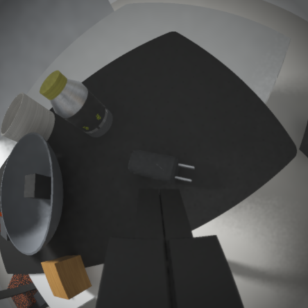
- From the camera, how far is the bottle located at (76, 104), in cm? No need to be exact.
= 14
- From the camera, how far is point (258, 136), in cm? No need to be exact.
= 15
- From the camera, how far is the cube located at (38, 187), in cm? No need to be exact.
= 17
